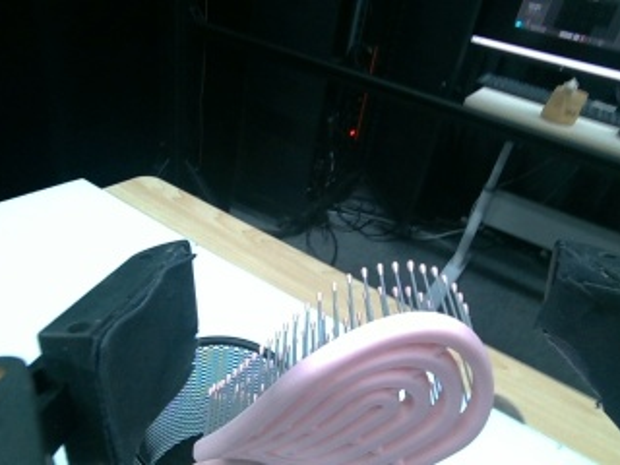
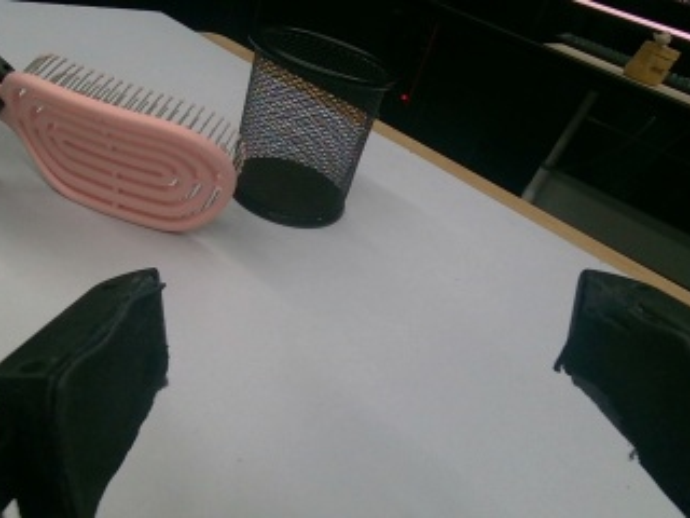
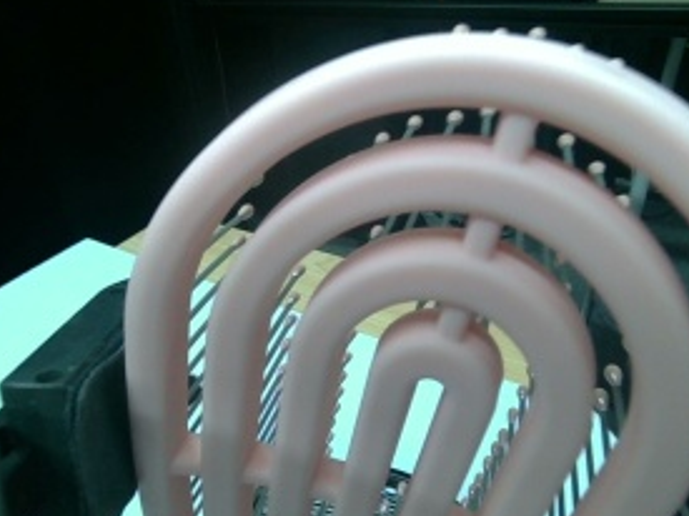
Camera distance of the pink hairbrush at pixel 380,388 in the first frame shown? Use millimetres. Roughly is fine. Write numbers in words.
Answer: One hundred twenty-one millimetres
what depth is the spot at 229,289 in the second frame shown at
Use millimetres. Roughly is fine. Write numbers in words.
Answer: Two hundred thirty-five millimetres
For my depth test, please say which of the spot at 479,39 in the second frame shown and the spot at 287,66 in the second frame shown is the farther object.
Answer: The spot at 479,39 in the second frame shown
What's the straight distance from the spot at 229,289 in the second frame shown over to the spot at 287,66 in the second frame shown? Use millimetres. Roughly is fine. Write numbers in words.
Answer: One hundred twenty-two millimetres
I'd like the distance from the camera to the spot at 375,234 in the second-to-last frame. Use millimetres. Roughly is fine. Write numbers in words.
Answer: Three hundred twenty-six millimetres
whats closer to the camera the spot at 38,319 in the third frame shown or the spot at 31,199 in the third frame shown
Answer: The spot at 38,319 in the third frame shown
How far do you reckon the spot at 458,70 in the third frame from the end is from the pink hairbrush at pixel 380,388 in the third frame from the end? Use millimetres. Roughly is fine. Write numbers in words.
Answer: One thousand four hundred fifty-nine millimetres
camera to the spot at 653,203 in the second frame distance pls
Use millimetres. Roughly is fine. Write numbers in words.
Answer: One thousand five hundred fifty-one millimetres
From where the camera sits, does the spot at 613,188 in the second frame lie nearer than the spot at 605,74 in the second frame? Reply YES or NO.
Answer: NO
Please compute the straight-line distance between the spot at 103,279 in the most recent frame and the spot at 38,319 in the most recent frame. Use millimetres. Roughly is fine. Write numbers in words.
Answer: Fifty-eight millimetres
